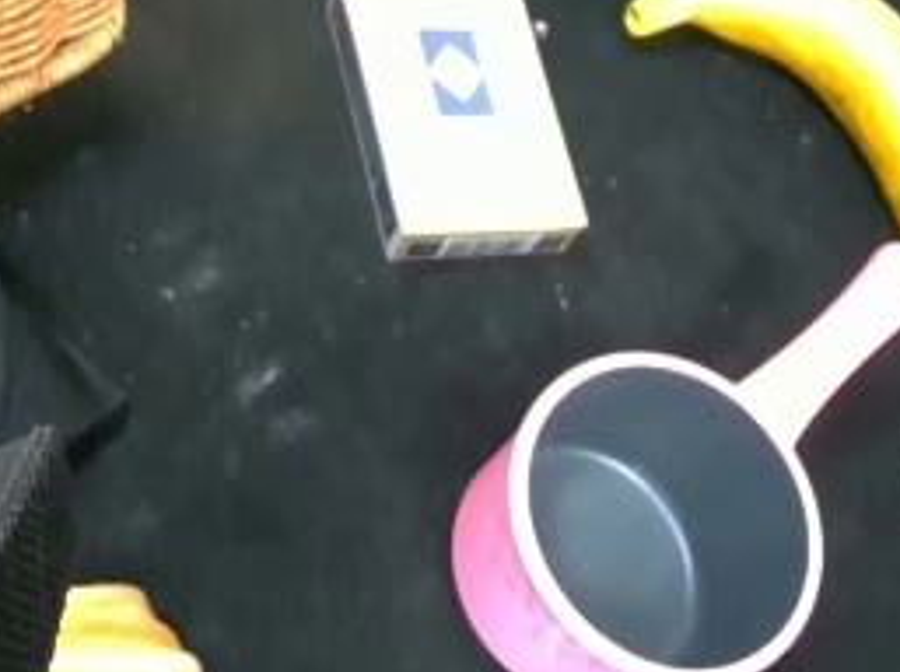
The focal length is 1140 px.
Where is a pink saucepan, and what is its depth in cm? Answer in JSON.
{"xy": [635, 533], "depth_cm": 33.4}
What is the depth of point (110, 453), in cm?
29.6
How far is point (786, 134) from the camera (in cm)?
40.9
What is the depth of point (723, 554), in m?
0.320
